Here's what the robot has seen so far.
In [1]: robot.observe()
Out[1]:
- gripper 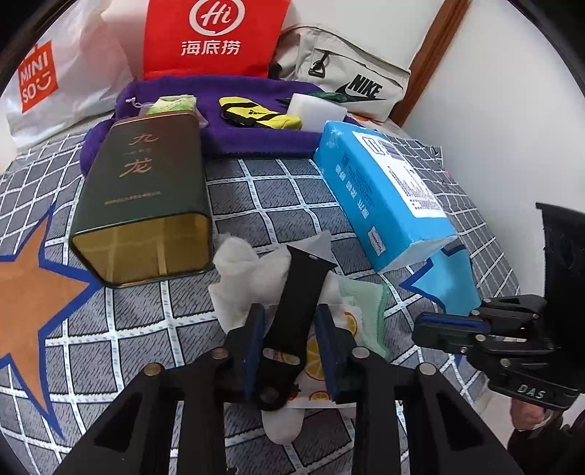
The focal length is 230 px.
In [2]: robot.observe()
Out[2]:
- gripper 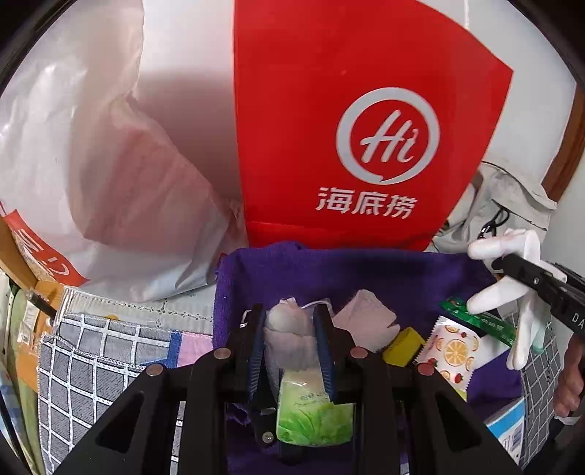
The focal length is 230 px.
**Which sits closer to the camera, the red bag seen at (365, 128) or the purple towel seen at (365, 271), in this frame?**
red bag

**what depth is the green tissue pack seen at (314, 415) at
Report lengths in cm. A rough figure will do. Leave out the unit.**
13

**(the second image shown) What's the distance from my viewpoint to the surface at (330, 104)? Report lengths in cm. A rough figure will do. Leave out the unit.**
12

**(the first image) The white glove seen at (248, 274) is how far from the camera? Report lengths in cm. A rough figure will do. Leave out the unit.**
12

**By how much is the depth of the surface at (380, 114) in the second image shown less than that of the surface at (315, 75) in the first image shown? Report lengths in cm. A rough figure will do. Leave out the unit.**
20

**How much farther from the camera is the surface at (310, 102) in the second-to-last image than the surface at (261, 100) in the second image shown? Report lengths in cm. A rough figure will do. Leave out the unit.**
12

